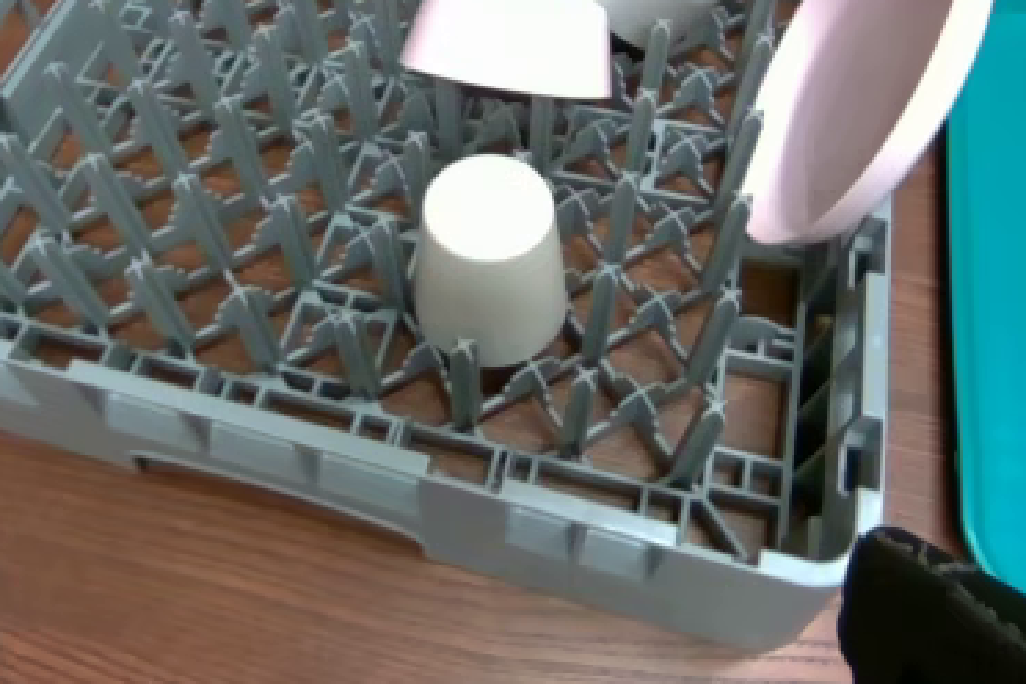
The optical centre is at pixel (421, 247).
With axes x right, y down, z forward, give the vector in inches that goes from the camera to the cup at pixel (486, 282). [1.1, 0.6, 15.2]
